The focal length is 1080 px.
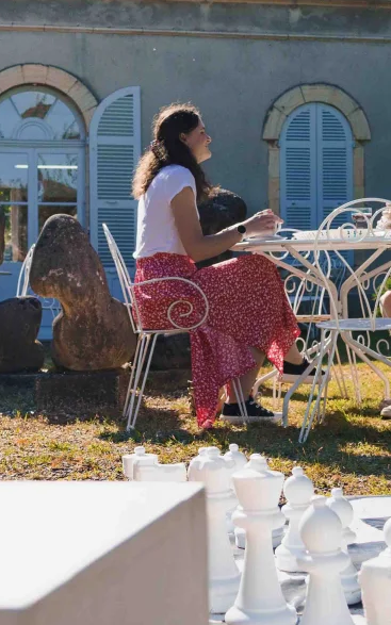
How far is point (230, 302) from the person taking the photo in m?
4.90

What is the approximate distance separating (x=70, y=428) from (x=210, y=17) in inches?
319

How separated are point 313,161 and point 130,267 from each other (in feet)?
8.34

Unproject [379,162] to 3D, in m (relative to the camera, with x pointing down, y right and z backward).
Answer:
(-1.75, 2.15, -12.64)

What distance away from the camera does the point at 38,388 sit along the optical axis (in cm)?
574

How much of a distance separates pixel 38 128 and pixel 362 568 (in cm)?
1059

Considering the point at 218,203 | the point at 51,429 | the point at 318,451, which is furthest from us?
the point at 218,203

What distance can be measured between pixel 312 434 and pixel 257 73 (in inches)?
323

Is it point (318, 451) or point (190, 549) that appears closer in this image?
point (190, 549)

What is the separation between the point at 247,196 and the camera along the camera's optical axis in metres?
12.3

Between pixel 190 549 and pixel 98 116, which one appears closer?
pixel 190 549

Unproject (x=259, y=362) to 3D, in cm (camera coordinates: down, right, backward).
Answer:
(23, 29, -497)

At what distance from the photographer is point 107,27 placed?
11906 mm

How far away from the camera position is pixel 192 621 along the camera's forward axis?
133cm

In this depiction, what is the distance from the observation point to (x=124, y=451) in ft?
14.5

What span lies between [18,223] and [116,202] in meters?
1.12

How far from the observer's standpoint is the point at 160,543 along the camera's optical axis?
1208 mm

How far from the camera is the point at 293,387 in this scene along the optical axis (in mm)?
4671

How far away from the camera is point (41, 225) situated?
1167 centimetres

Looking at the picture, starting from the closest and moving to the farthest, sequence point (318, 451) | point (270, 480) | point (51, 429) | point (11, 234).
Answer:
point (270, 480) < point (318, 451) < point (51, 429) < point (11, 234)

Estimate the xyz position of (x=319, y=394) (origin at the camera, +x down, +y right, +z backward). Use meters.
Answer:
(0.36, 0.54, -4.72)

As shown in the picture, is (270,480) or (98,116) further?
(98,116)

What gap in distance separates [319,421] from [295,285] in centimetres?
400
